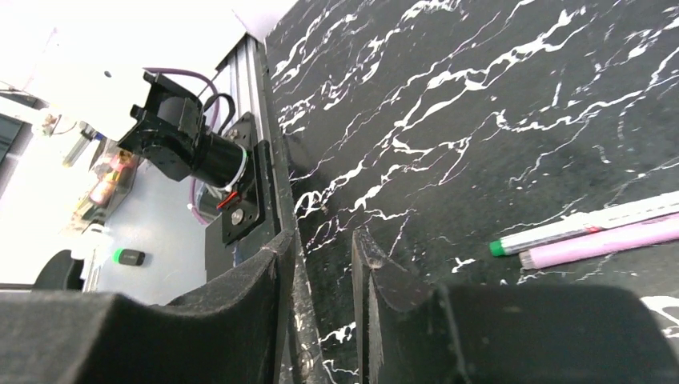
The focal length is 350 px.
From the camera's viewpoint, is the pink pen at pixel [654, 231] to the left of the gripper?
Answer:
nope
Which lateral side of the marker at pixel [580, 224], as seen in the photo, are the fingertips on?
Answer:
left
Would a 1 cm forward shift leave the gripper's fingertips beyond the marker at pixel [580, 224]?
Answer:
nope
